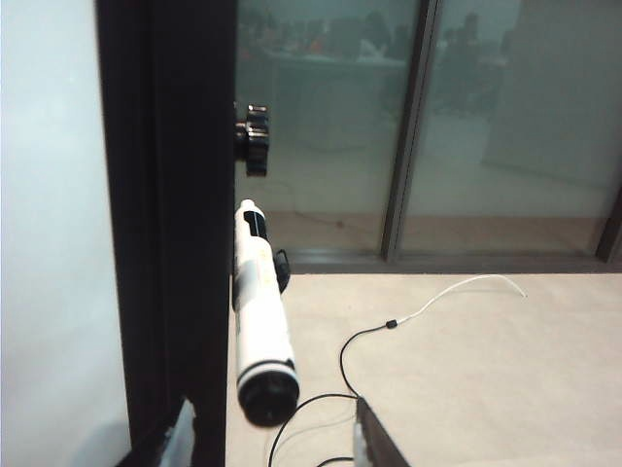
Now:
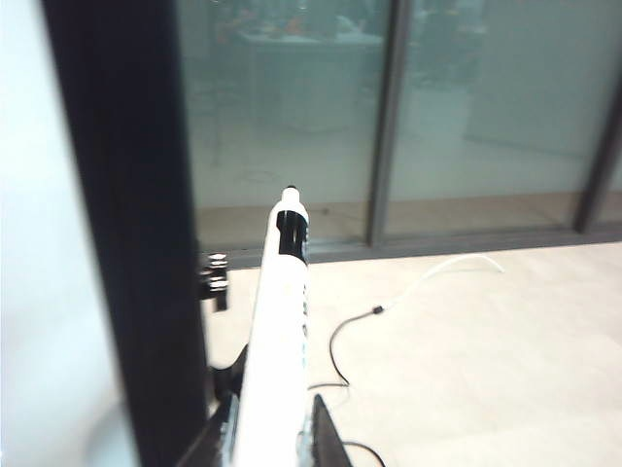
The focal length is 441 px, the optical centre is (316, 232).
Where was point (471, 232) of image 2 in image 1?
[490, 252]
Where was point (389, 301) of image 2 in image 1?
[403, 316]
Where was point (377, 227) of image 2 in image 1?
[393, 241]
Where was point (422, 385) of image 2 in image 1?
[434, 406]
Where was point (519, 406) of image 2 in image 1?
[538, 434]
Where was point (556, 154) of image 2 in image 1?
[581, 177]
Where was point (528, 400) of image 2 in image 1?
[547, 429]
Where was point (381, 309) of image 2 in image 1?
[395, 324]
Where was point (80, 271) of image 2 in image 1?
[73, 98]
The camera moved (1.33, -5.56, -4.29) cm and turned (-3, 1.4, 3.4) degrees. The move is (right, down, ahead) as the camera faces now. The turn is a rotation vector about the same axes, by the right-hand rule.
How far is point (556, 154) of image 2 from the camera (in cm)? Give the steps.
Same point in image 1: (581, 177)
Lens distortion: small
Corrected for the turn = (581, 177) rotated by (3, -1.4, -3.4) degrees = (564, 139)
Disparity in y = 139 - 154 = -15 px
Pixels from centre = 139 - 232 = -93 px
Depth = (focal length × move down - pixels from centre × move ahead) / disparity = (441 × (-5.56) - (-93) × (-4.29)) / (-15) = (-2451.96 - 398.97) / (-15) = -2850.93 / (-15) = 190.1 cm
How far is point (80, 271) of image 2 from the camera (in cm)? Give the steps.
Same point in image 1: (73, 98)
Lens distortion: small
Corrected for the turn = (73, 98) rotated by (3, -1.4, -3.4) degrees = (46, 86)
Disparity in y = 86 - 271 = -185 px
Pixels from centre = 86 - 232 = -146 px
Depth = (focal length × move down - pixels from centre × move ahead) / disparity = (441 × (-5.56) - (-146) × (-4.29)) / (-185) = (-2451.96 - 626.34) / (-185) = -3078.3 / (-185) = 16.6 cm
